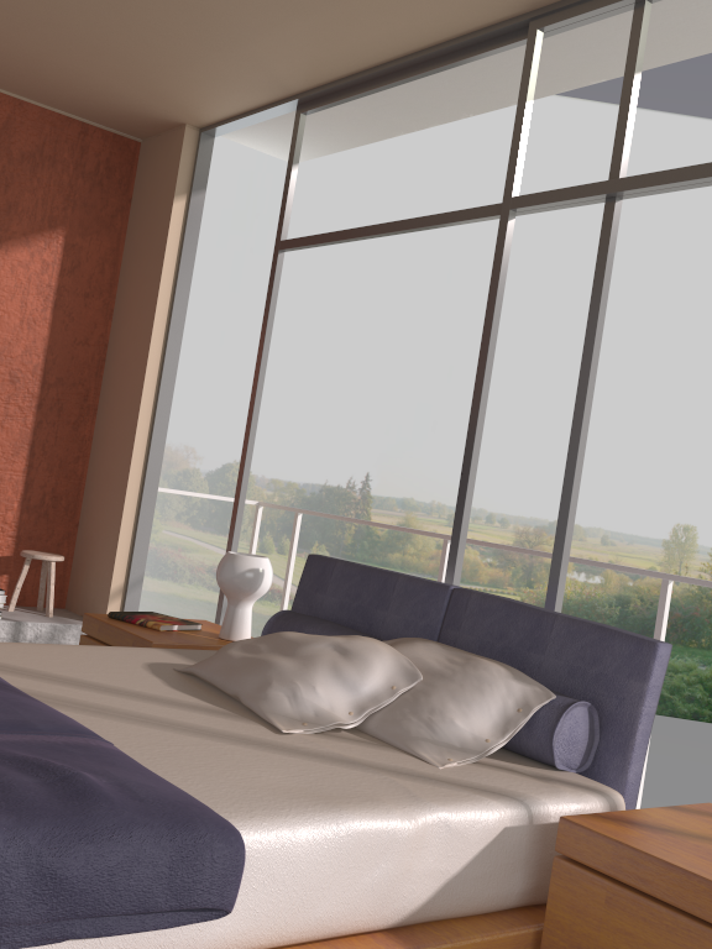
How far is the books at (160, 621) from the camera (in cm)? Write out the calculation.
Edges: (109, 612), (200, 630)
Physical size ~ 37.8 cm
Size in the image = sqrt((200 - 109)**2 + (630 - 612)**2) = 93 px
Focal length ~ 1100 px
Distance = focal length * physical size / size in the image = 1100 * 37.8 / 93 = 447.1 cm
